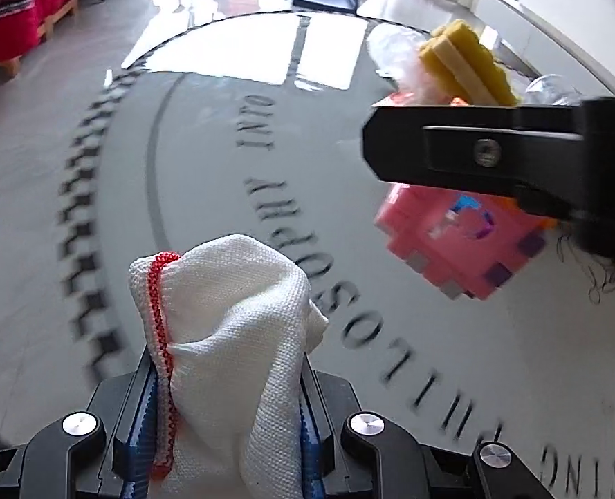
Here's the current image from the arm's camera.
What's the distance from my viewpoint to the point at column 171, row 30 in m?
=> 1.446
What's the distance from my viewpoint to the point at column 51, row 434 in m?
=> 0.064
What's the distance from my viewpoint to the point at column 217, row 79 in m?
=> 0.352
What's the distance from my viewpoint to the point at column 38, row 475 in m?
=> 0.054
